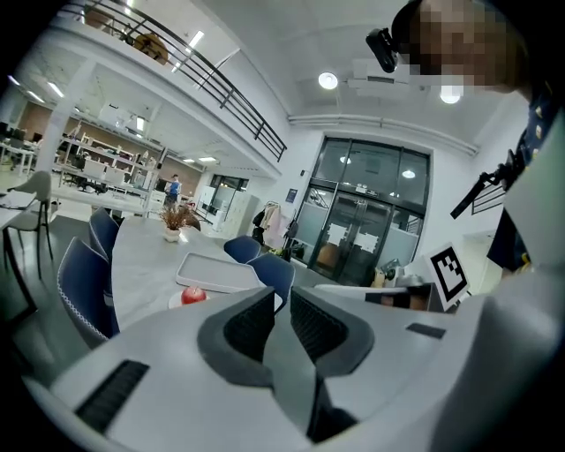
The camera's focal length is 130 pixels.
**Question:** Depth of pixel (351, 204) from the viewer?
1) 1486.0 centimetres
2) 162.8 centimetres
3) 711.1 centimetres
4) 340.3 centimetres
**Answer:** 4)

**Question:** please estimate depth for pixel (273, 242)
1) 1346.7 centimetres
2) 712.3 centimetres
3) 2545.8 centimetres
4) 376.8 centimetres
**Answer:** 4)

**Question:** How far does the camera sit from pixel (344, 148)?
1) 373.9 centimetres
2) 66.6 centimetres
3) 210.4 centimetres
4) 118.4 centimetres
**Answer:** 1)

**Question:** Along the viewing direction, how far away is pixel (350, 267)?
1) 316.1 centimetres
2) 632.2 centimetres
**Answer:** 1)

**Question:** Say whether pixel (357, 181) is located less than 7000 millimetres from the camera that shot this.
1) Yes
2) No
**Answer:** 1)

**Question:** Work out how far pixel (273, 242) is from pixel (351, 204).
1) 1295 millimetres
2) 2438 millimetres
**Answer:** 2)

